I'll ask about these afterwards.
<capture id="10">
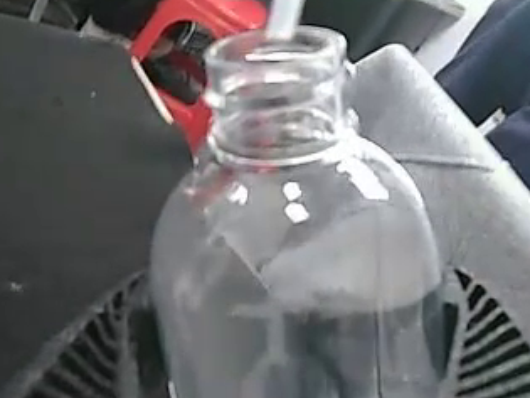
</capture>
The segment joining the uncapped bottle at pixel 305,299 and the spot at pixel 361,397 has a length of 1.8 centimetres.
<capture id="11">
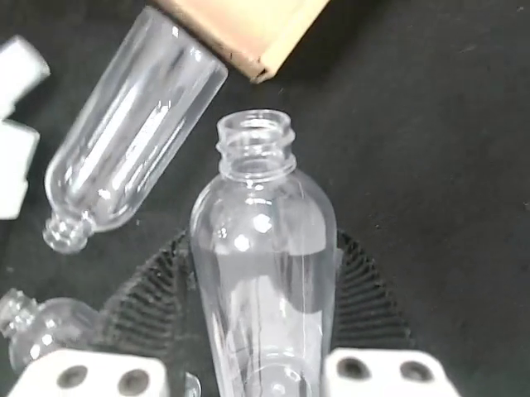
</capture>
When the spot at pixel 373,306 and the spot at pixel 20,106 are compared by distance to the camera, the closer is the spot at pixel 373,306.
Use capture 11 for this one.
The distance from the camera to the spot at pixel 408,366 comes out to 7.7 centimetres.
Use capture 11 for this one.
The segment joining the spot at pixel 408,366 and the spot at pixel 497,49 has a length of 20.2 centimetres.
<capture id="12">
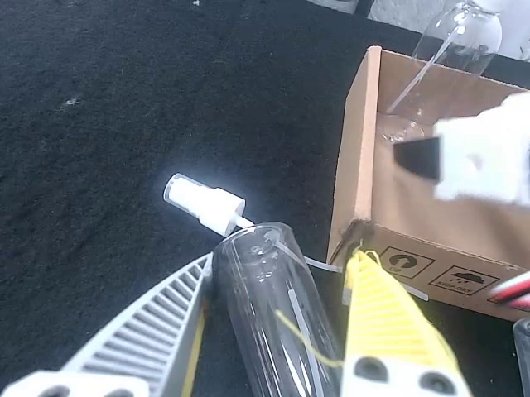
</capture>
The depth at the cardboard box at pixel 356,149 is 21.8 centimetres.
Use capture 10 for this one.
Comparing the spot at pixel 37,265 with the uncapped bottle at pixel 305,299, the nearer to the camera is the uncapped bottle at pixel 305,299.
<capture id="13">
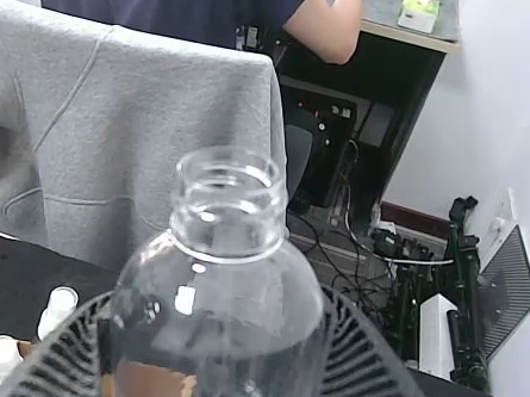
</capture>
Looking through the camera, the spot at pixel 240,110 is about 65.9 centimetres away.
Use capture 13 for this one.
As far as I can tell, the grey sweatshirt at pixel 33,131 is 73.0 centimetres from the camera.
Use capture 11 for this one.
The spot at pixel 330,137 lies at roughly 20.6 centimetres from the camera.
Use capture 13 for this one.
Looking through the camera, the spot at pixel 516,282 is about 106.4 centimetres away.
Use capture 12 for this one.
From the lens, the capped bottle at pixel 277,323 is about 15.5 centimetres away.
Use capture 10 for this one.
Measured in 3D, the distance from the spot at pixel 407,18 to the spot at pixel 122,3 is 120.6 centimetres.
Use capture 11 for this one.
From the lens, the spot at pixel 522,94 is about 21.4 centimetres away.
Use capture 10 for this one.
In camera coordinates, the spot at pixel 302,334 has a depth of 11.4 centimetres.
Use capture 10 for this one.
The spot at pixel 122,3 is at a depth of 147.6 centimetres.
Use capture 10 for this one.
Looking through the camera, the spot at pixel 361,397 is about 11.7 centimetres away.
